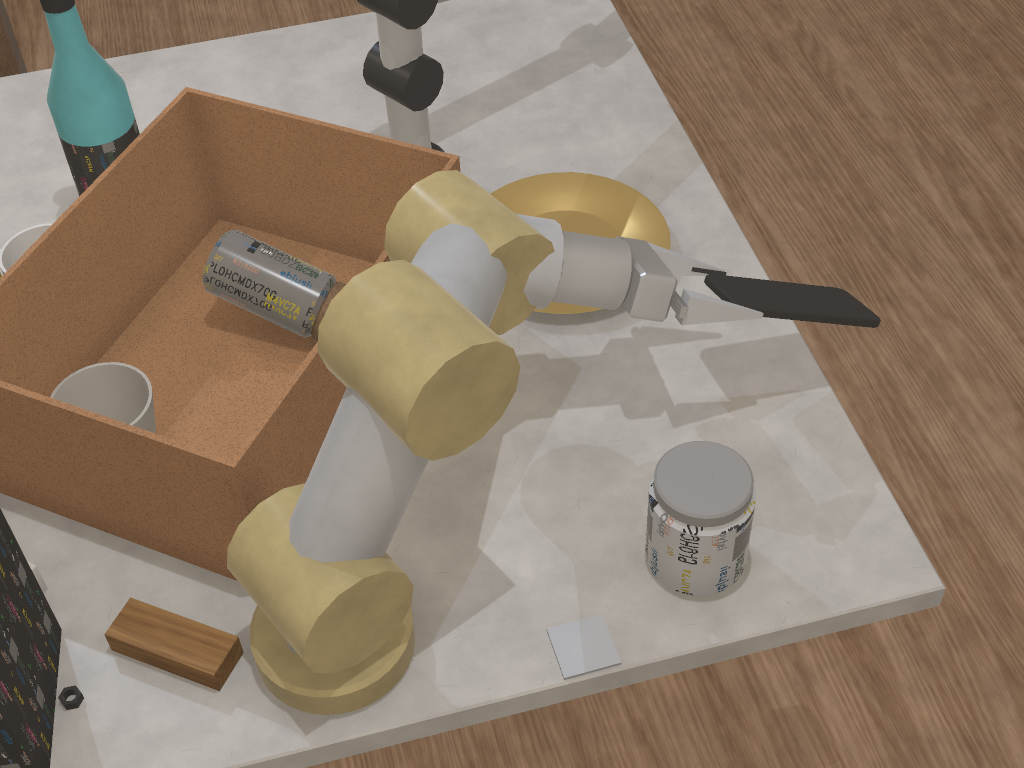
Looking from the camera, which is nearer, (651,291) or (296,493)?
(296,493)

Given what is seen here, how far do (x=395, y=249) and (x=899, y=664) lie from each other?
1.353 m

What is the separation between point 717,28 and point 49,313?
2.416m

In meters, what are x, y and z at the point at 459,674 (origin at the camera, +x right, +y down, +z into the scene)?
(-0.042, 0.234, 1.122)

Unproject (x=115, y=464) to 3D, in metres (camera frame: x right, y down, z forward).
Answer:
(-0.322, 0.065, 1.132)

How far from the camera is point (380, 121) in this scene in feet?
5.296

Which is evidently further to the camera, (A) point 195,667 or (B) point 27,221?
(B) point 27,221

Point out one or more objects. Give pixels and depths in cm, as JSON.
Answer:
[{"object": "phone", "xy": [793, 300], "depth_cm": 125.1}, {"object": "jar", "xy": [699, 518], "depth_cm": 108.5}]

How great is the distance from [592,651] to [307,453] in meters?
0.287

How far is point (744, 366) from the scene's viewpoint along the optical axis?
133.7 centimetres

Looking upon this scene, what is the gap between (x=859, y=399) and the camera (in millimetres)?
2555

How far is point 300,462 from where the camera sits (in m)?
1.162

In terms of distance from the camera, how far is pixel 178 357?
1367 mm

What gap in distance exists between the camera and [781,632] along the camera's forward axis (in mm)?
1145

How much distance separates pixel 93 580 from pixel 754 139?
219.6 centimetres

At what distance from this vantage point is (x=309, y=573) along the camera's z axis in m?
1.018

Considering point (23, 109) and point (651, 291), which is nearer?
point (651, 291)

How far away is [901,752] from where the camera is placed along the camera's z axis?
6.838ft
